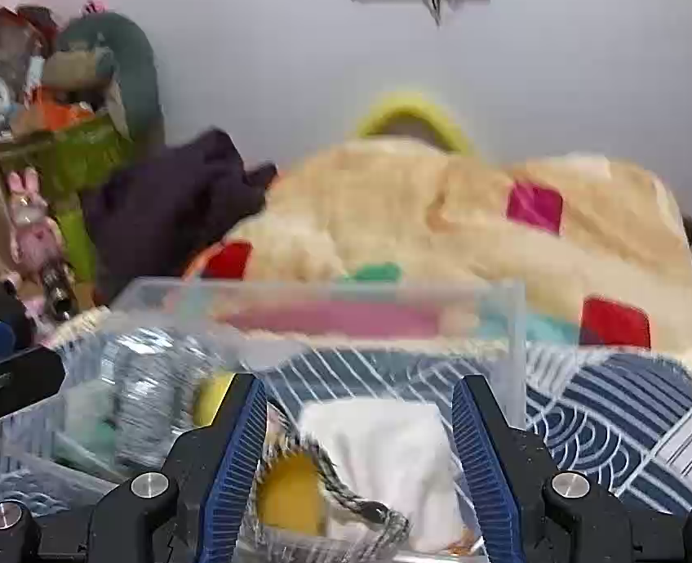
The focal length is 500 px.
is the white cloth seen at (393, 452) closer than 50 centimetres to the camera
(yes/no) Yes.
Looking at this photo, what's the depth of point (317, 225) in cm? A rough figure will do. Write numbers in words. Seventy-five centimetres.
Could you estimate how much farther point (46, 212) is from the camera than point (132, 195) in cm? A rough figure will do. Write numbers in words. Nineteen centimetres.
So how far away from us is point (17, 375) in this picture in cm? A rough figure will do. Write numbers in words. Fourteen centimetres.
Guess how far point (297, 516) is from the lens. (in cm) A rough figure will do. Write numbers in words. Seventeen centimetres.
